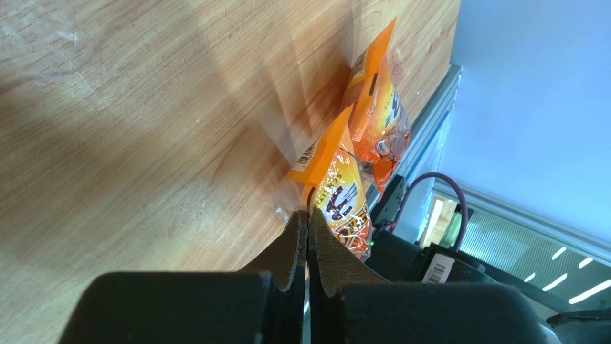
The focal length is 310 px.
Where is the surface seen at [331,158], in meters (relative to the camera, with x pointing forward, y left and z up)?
(0.133, -0.009, 0.007)

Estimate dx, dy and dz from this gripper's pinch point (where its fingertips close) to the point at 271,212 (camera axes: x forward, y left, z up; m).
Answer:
(0.040, 0.023, -0.004)

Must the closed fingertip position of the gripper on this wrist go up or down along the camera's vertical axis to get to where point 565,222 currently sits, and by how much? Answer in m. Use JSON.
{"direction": "down", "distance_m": 0.071}

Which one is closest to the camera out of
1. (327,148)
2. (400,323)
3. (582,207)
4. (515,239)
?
(400,323)

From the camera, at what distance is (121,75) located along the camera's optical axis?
9.0 cm

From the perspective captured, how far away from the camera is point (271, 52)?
5.37 inches

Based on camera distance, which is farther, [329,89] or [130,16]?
[329,89]

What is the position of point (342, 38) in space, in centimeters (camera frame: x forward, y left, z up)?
(17.7, -1.8, 7.8)

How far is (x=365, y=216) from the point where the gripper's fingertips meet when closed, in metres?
0.039

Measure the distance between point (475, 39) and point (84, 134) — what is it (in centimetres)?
47.3

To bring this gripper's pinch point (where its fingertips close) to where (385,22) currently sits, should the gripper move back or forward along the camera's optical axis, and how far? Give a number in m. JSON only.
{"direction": "forward", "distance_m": 0.064}

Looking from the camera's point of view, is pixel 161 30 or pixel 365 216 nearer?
pixel 161 30

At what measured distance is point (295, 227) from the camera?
11.2 cm

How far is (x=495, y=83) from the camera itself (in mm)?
457

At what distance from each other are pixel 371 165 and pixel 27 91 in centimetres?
21.1

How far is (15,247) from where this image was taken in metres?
0.086

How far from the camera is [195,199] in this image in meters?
0.134

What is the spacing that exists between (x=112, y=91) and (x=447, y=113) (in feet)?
1.658

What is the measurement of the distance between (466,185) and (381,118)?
572mm

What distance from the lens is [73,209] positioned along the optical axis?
0.094 m

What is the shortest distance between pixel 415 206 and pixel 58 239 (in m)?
0.587

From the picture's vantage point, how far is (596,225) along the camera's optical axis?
536 mm

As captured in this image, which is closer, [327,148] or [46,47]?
[46,47]

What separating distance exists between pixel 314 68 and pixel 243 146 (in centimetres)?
6.0

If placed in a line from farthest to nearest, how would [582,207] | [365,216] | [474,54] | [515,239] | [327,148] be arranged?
[515,239], [582,207], [474,54], [365,216], [327,148]

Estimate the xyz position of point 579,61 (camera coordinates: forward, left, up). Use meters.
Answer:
(0.371, -0.325, 0.137)

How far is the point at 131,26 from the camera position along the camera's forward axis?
0.287 feet
